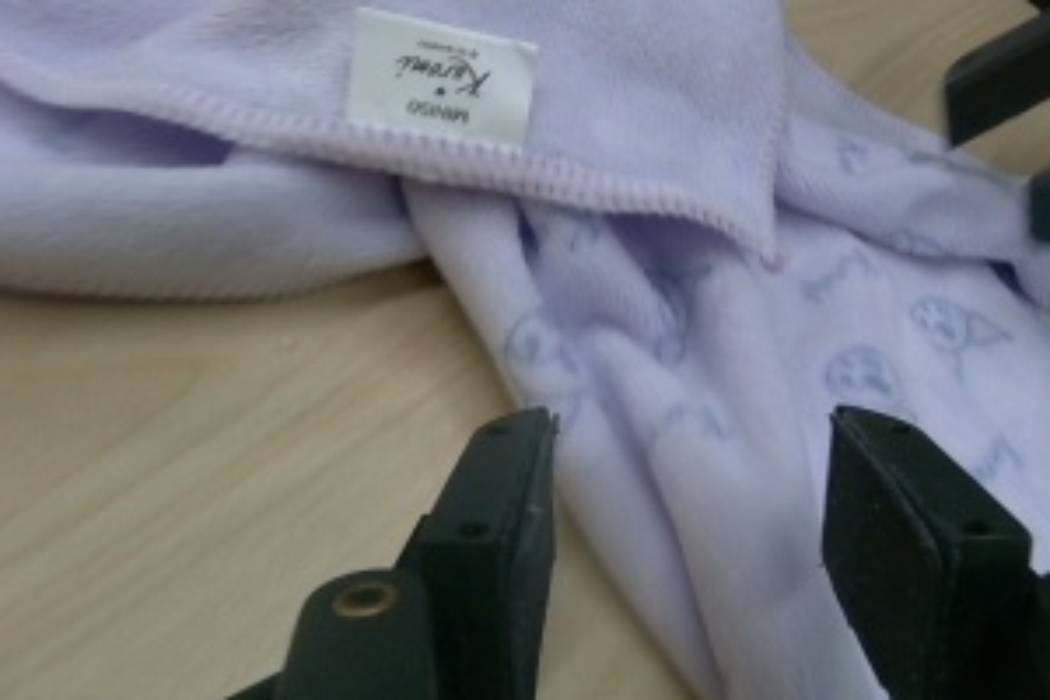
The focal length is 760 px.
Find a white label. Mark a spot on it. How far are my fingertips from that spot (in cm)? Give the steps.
Where the fingertips would meet: pixel (684, 471), depth ≈ 11.4 cm
White label: pixel (446, 71), depth ≈ 14.4 cm
Forward = object depth − fingertip depth = 14.4 − 11.4 = 3.0 cm
Right of the fingertips ≈ -4.3 cm
Down from the fingertips ≈ -7.4 cm
Total distance = √(forward² + right² + down²) = √(3.0² + (-4.3)² + (-7.4)²) = 9.1 cm
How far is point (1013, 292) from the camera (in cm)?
21.1
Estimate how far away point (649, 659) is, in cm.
13.0
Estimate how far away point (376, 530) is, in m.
0.125
